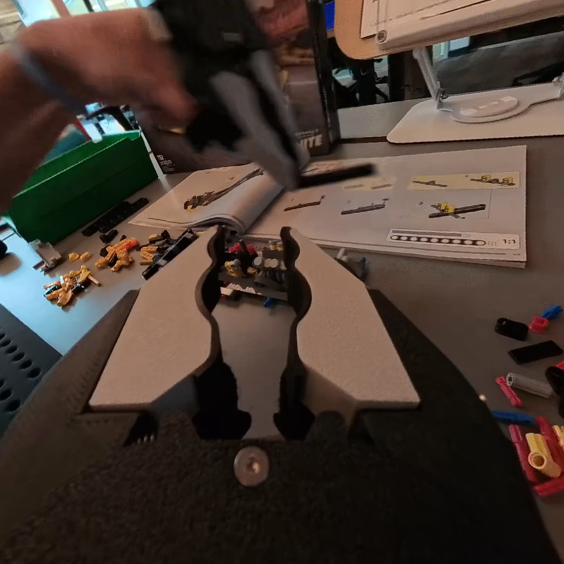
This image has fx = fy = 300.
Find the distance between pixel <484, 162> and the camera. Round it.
It's roughly 13 in from the lens.
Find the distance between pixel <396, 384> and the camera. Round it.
It's roughly 3 in from the lens.
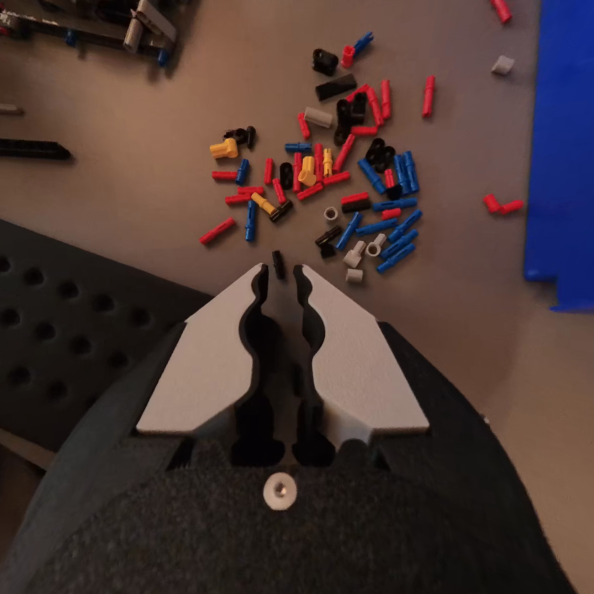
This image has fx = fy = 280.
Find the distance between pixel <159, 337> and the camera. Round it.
It's roughly 6 in from the lens.
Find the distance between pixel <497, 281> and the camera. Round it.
It's roughly 6 in from the lens.
